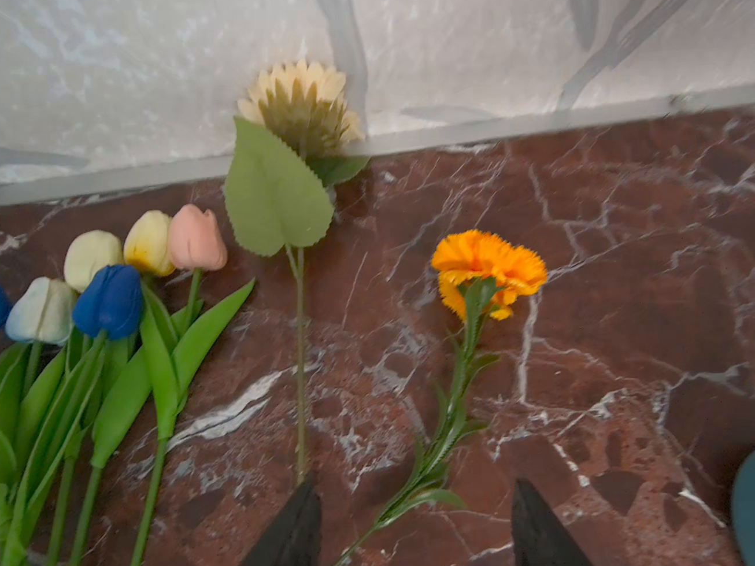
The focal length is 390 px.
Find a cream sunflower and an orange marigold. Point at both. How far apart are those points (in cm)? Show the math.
Cream sunflower: at (300, 104), depth ≈ 29.9 cm
Orange marigold: at (487, 269), depth ≈ 24.0 cm
Offset across the image ≈ 17.9 cm
Depth offset = 29.9 − 24.0 = 5.9 cm
Straight-line distance = √(offset across the image² + depth offset²) = √(17.9² + 5.9²) = 18.8 cm
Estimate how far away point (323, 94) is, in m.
0.306
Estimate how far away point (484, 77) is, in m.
0.349
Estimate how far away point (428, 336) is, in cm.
27.9
